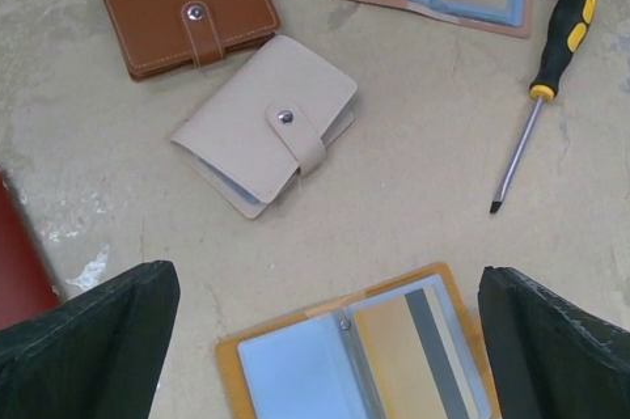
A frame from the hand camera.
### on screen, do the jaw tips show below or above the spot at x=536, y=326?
above

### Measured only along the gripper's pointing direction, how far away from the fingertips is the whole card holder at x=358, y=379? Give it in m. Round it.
0.06 m

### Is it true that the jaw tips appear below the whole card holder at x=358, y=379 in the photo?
no

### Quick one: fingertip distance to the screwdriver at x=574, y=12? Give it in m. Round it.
0.36 m

